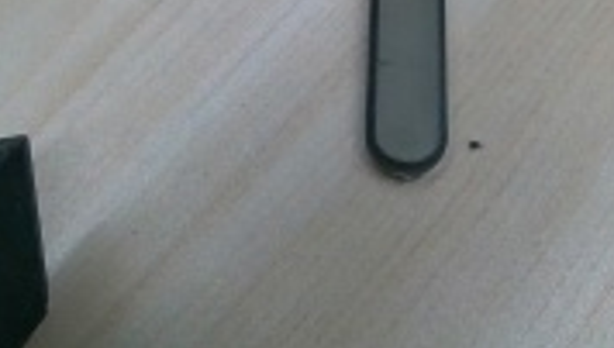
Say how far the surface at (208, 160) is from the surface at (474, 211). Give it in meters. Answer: I'd say 0.038 meters.
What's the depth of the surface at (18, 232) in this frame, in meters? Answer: The surface at (18, 232) sits about 0.081 meters away.
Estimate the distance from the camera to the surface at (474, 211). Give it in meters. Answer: The depth is 0.105 meters.
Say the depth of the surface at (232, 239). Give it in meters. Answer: The depth is 0.104 meters.
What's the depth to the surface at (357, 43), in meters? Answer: 0.115 meters, roughly.
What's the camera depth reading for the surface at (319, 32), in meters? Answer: Its depth is about 0.115 meters.
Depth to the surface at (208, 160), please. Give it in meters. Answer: Somewhere near 0.109 meters.
